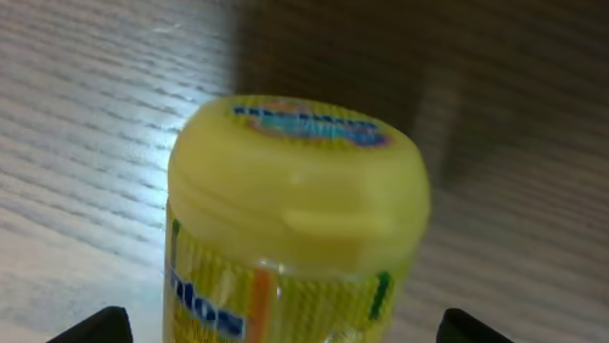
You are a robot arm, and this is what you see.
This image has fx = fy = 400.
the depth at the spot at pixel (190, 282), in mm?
about 72 millimetres
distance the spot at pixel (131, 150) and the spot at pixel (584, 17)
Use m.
about 0.127 metres
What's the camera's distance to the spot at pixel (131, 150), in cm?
about 11.9 centimetres
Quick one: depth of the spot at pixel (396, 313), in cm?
about 13.9 centimetres
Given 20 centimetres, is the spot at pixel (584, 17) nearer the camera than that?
yes
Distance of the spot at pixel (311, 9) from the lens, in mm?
about 103 millimetres
